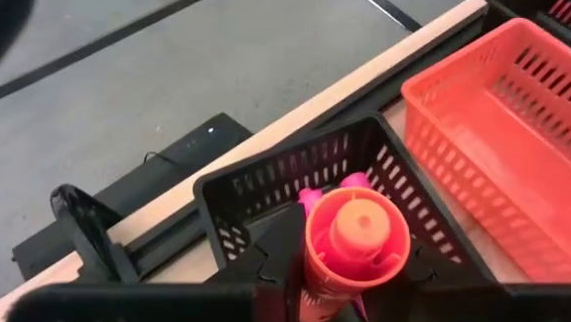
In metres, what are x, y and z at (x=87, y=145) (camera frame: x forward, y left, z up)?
(1.267, 0.761, 0.059)

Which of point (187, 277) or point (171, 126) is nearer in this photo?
point (187, 277)

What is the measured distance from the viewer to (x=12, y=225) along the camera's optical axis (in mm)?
1133

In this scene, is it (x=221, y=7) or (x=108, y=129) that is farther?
(x=221, y=7)

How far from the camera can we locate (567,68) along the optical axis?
19.6 centimetres

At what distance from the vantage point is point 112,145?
49.49 inches

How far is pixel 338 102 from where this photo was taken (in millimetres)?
229

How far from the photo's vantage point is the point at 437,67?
0.193m

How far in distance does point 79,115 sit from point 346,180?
4.747ft

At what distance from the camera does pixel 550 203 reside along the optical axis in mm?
204

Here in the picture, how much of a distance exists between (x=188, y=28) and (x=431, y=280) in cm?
168.6

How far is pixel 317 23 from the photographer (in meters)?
1.502

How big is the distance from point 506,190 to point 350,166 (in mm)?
86

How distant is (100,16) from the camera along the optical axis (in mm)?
1616

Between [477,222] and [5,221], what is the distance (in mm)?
1448

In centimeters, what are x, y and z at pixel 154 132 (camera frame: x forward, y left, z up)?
(127.4, 50.9, 11.0)

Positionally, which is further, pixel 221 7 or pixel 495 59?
pixel 221 7

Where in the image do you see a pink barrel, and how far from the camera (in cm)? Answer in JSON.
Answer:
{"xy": [350, 242], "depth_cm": 6.0}
